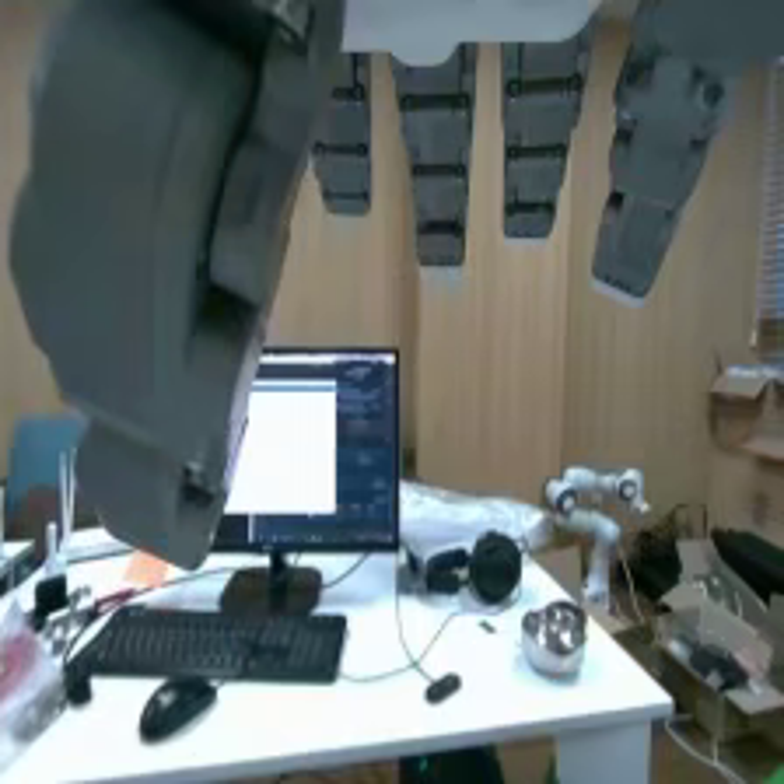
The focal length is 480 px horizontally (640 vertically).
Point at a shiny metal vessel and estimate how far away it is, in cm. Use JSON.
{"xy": [554, 642], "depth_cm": 81.2}
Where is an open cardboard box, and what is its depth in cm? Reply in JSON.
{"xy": [736, 715], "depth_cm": 177.6}
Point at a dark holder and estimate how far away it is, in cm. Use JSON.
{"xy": [50, 596], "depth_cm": 93.7}
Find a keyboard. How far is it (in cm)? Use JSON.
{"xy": [215, 645], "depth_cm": 83.0}
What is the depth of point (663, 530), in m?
3.130
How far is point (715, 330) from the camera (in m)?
3.278
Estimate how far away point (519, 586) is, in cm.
108.8
